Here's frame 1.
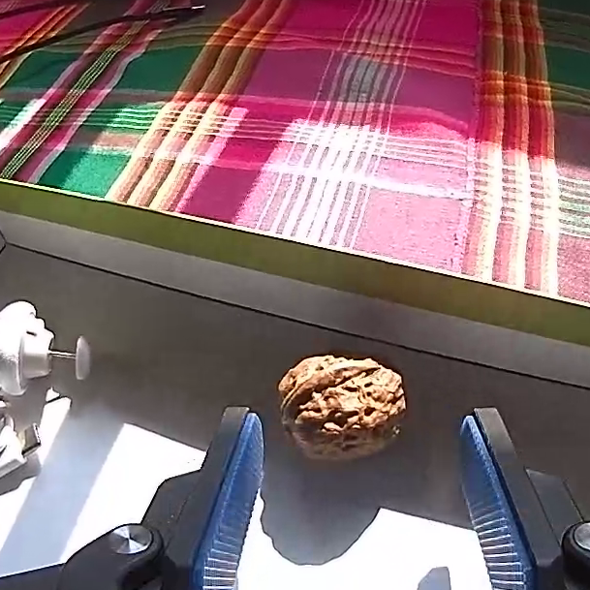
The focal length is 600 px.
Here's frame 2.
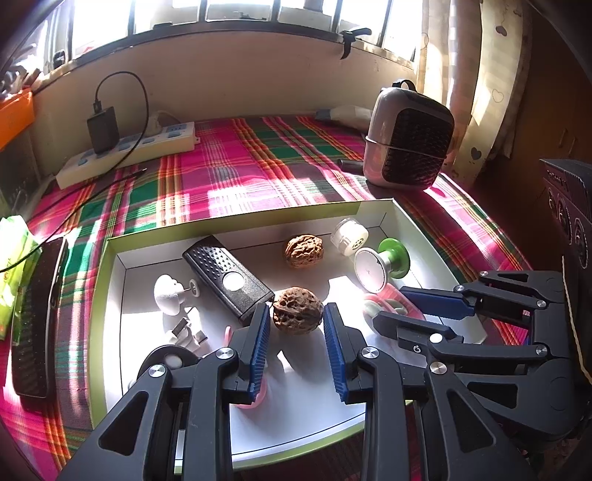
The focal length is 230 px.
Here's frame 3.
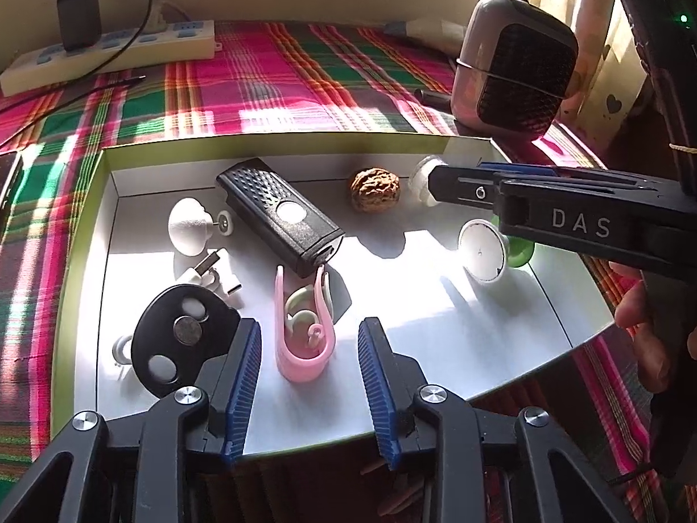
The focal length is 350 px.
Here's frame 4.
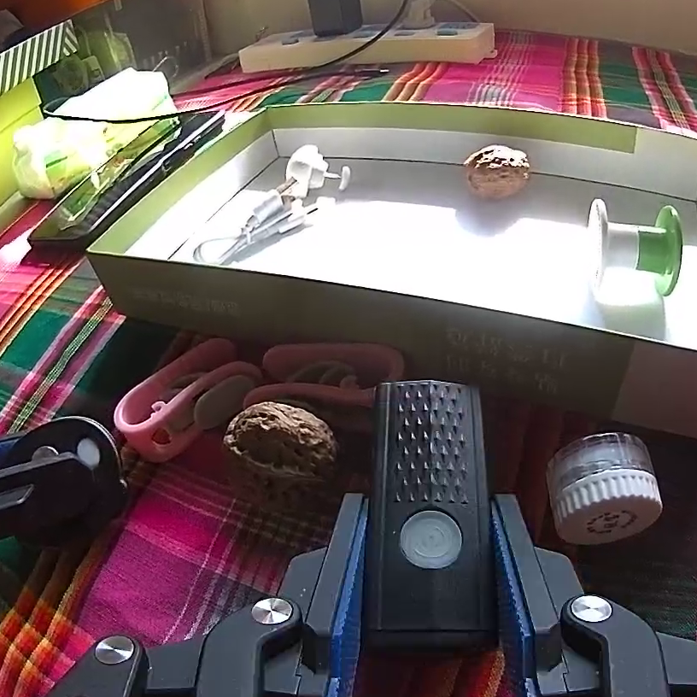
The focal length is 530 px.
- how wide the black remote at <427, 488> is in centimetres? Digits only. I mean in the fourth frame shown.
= 2.6
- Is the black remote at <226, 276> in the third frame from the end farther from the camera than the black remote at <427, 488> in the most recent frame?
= yes
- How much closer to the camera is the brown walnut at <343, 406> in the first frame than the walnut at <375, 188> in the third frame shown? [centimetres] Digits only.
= 5.0
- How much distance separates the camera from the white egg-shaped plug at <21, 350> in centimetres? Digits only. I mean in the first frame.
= 14.4
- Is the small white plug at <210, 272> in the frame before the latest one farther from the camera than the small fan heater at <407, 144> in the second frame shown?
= no
